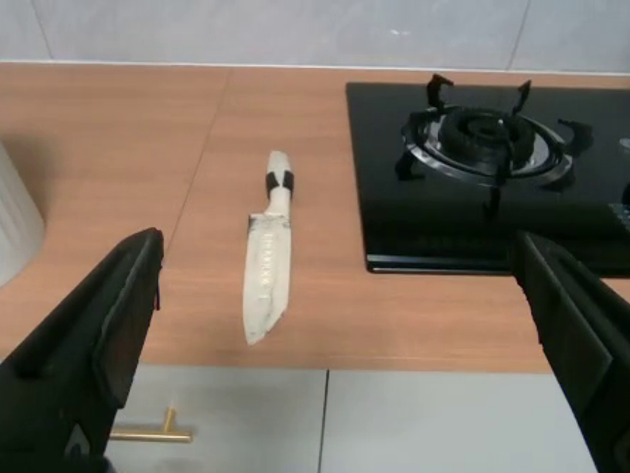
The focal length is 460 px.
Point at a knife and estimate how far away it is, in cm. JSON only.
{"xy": [264, 268], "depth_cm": 44.1}
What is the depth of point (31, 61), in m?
0.822
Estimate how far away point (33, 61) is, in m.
0.822
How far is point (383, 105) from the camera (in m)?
0.716
